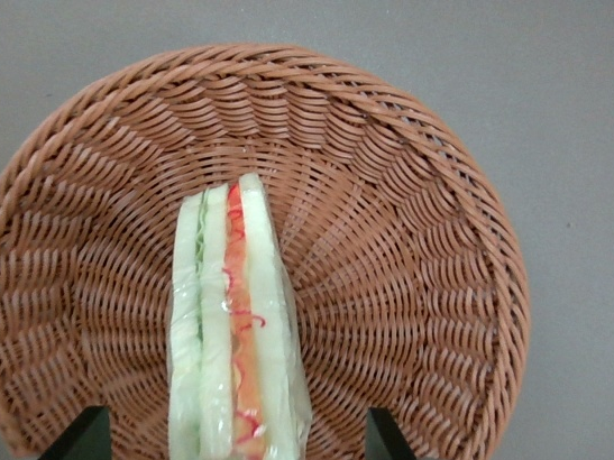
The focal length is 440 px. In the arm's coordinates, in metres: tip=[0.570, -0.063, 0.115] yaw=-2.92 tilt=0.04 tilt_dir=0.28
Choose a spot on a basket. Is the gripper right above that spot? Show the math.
Basket: pixel (396, 238)
Where the gripper would land: (241, 414)
Offset right in the image ~ 0.082 m
Offset up in the image ~ 0.057 m
Image right, in the arm's axes = (cos(yaw), sin(yaw)) = (cos(-2.92), sin(-2.92)) = (-0.976, -0.220)
Image up, in the arm's axes = (-sin(yaw), cos(yaw)) = (0.220, -0.976)
Move = offset right * image right + offset up * image up = 0.082 * (-0.976, -0.220) + 0.057 * (0.220, -0.976) = (-0.067, -0.074) m
Target = tip + move = (0.570, -0.063) + (-0.067, -0.074) = (0.503, -0.137) m
Distance to move = sqrt((-0.067)**2 + (-0.074)**2) = 0.100 m
Lined up (within 0.02 m)? 0.100 >= 0.02, so no
